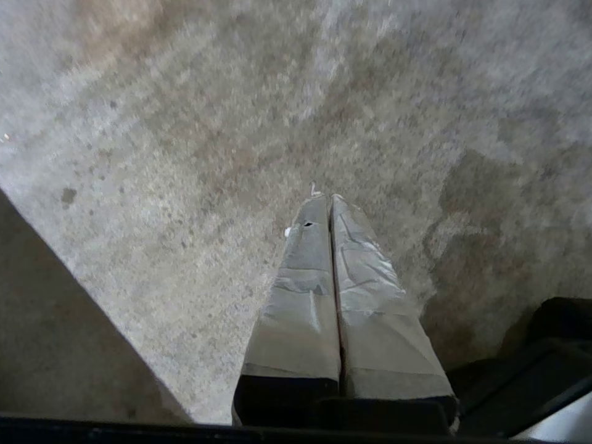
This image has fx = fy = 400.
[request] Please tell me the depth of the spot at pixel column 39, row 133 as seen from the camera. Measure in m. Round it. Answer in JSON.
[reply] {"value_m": 0.53}
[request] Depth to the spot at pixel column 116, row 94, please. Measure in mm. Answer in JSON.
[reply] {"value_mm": 521}
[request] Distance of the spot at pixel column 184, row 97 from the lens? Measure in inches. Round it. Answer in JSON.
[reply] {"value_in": 20}
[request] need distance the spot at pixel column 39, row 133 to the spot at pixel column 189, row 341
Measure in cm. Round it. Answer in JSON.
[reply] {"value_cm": 35}
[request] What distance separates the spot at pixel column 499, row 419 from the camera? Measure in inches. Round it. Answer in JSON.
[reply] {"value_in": 13}
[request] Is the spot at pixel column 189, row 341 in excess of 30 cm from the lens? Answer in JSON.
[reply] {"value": true}
